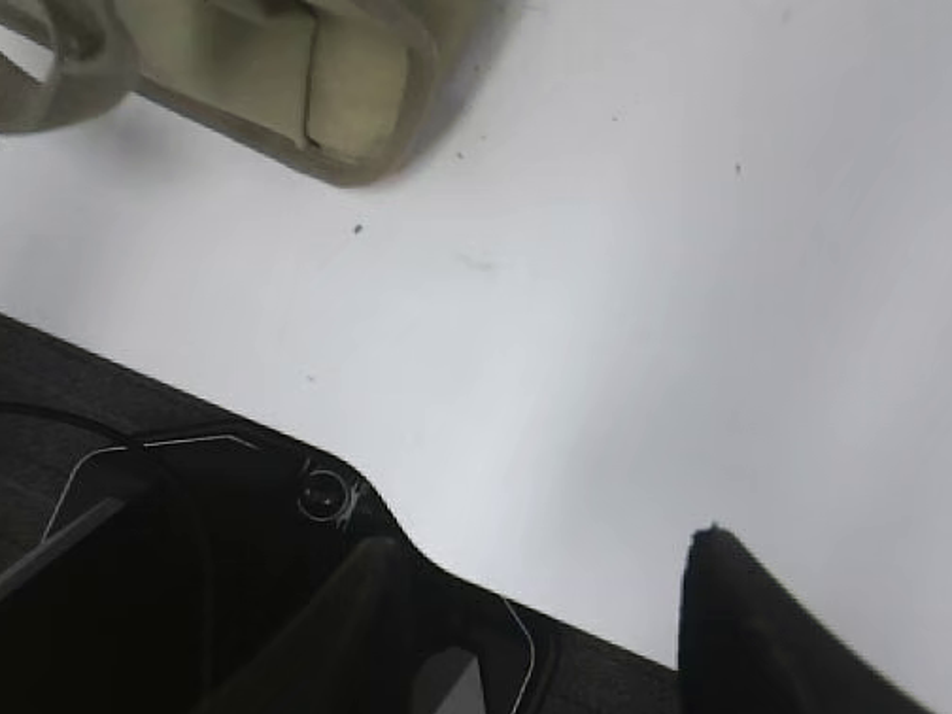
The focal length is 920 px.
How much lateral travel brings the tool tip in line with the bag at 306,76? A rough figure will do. 8 centimeters to the left or so.
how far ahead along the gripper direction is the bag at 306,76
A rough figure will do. 24 centimeters along the approach axis.
